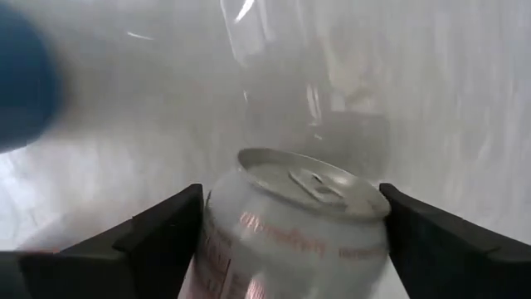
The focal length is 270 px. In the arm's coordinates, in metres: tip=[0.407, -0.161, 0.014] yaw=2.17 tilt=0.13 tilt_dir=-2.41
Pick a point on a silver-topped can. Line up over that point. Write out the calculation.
Silver-topped can: at (294, 244)
Spot straight below the gripper: (292, 198)
Offset right in the picture ≈ -0.002 m
Offset up in the picture ≈ 0.002 m
Picture right, in the arm's axes = (cos(yaw), sin(yaw)) = (cos(2.17), sin(2.17)) = (-0.564, 0.826)
Picture up, in the arm's axes = (-sin(yaw), cos(yaw)) = (-0.826, -0.564)
Move = offset right × picture right + offset up × picture up = -0.002 × (-0.564, 0.826) + 0.002 × (-0.826, -0.564) = (-0.001, -0.003) m
Target = tip + move = (0.407, -0.161) + (-0.001, -0.003) = (0.406, -0.164) m
Distance to move = √((-0.001)² + (-0.003)²) = 0.003 m
Already lined up (within 0.02 m)? 0.003 < 0.02, so yes
